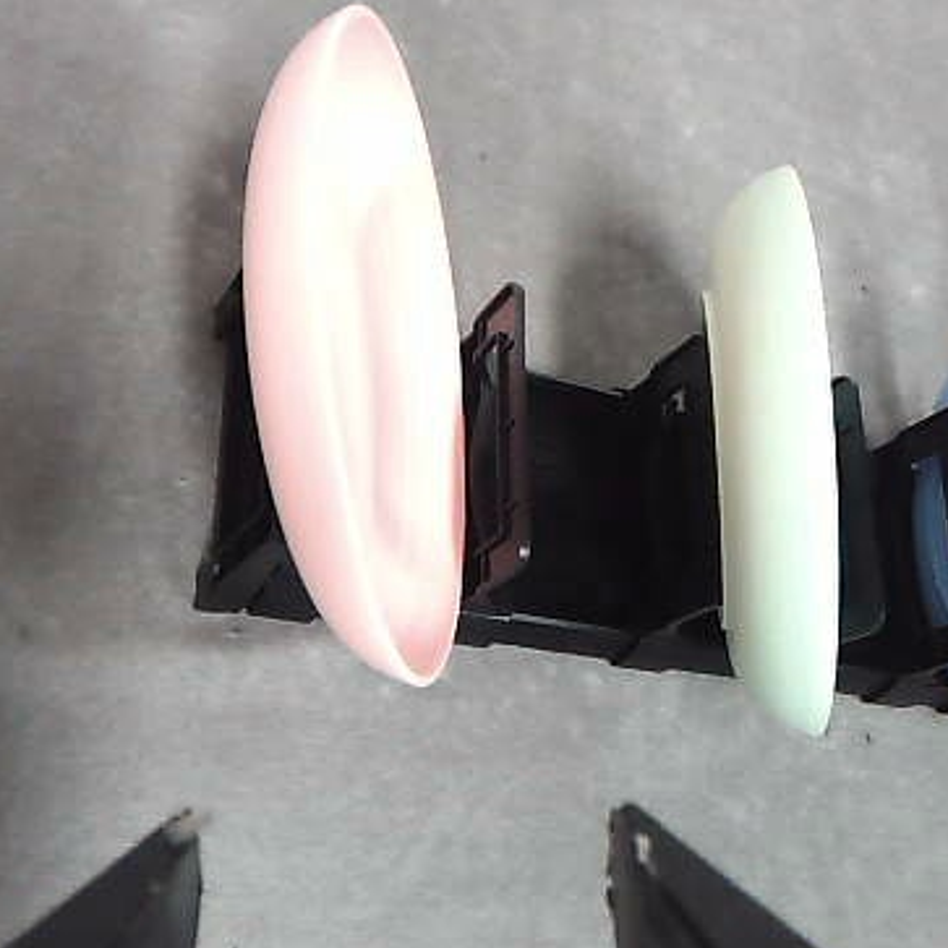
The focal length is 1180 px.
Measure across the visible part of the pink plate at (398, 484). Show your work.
Real span ≈ 16.8 cm
Opposite edges: (321, 22), (386, 672)
Span in pixels = sqrt((386 - 321)^2 + (672 - 22)^2) = 653 px
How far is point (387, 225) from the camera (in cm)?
38.5
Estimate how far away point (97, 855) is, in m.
0.368
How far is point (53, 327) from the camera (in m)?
0.416
